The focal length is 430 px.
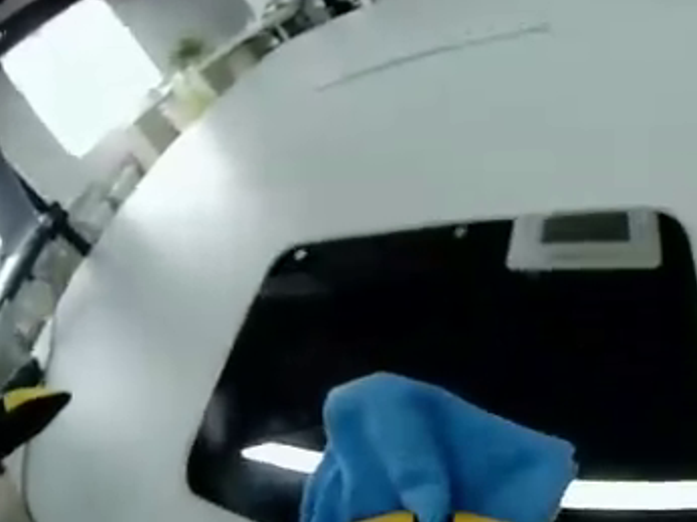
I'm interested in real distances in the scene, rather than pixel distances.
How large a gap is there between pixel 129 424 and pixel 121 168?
485.8 centimetres

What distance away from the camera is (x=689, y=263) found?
12.7 cm

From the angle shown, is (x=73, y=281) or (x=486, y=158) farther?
(x=73, y=281)

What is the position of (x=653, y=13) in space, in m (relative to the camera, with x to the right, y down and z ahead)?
(0.301, -0.284, 0.308)

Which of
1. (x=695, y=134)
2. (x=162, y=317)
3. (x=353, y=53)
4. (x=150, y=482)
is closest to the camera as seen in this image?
(x=695, y=134)

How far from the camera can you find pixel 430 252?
205mm

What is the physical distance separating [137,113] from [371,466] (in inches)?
196.13

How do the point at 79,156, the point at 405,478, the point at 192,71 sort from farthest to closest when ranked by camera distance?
1. the point at 79,156
2. the point at 192,71
3. the point at 405,478

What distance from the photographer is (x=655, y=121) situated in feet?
0.647

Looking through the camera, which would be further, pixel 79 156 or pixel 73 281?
pixel 79 156

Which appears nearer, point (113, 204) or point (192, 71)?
point (192, 71)

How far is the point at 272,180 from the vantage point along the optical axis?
0.384 m

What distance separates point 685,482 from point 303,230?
0.260 metres

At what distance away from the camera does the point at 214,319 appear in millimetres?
278

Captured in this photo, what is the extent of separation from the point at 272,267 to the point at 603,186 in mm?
199

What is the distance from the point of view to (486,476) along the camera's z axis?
0.104 m

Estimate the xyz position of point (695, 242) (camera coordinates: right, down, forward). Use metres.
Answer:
(0.144, -0.014, 0.136)

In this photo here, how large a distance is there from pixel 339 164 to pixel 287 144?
0.413 ft

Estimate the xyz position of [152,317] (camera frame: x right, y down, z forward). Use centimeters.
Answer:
(-17.0, 4.2, 33.7)

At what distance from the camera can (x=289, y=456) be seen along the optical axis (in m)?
0.167

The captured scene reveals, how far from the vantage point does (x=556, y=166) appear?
21.1 centimetres

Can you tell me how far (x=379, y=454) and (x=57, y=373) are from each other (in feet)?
1.560

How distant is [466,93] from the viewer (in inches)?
12.72
